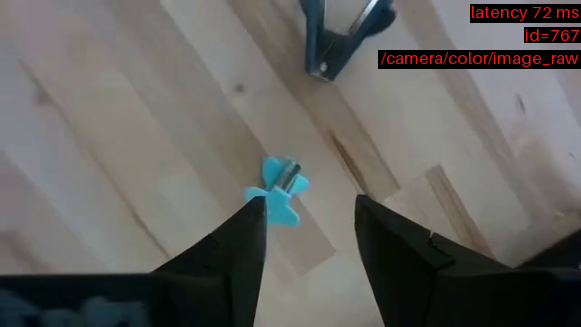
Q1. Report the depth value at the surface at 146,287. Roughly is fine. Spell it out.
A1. three centimetres

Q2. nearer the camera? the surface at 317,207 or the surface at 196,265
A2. the surface at 196,265

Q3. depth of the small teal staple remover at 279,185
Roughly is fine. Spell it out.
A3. nineteen centimetres

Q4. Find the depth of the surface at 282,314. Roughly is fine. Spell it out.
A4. twenty-one centimetres

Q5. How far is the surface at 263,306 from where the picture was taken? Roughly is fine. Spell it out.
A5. twenty-one centimetres

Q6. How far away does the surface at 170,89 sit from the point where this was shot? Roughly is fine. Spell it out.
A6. eighteen centimetres

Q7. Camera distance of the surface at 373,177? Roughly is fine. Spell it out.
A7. nineteen centimetres

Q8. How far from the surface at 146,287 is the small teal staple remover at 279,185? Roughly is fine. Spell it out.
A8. fifteen centimetres

